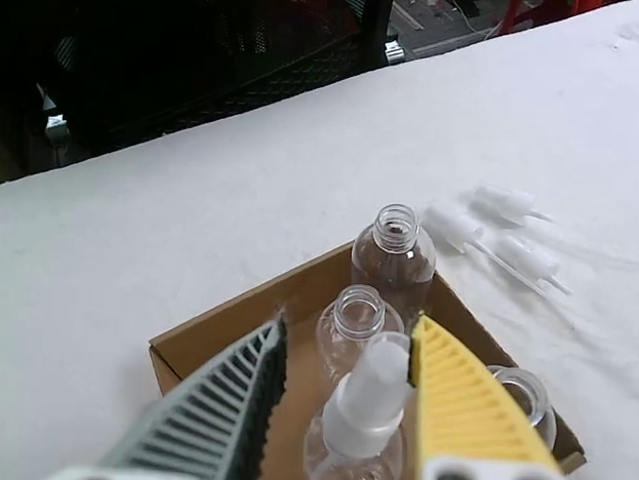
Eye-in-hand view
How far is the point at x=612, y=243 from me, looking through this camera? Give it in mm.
about 304 mm

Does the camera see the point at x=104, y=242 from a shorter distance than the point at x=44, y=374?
no

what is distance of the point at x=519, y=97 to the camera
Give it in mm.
about 365 mm

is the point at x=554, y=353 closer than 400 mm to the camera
yes

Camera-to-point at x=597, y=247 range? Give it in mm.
about 303 mm

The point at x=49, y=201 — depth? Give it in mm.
about 329 mm

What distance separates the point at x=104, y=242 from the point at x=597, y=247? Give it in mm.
about 324 mm

